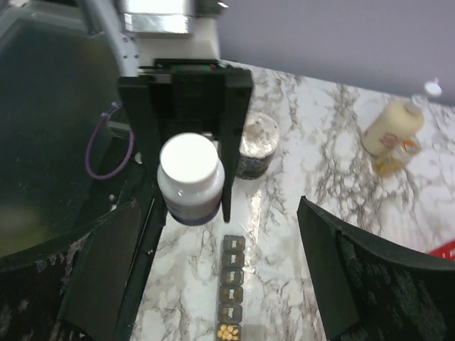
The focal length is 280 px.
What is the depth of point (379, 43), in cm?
65.8
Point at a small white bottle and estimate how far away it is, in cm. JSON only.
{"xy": [190, 177], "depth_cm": 18.1}
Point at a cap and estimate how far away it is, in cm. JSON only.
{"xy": [188, 156], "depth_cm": 18.8}
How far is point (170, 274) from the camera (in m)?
0.488
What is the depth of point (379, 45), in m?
0.661
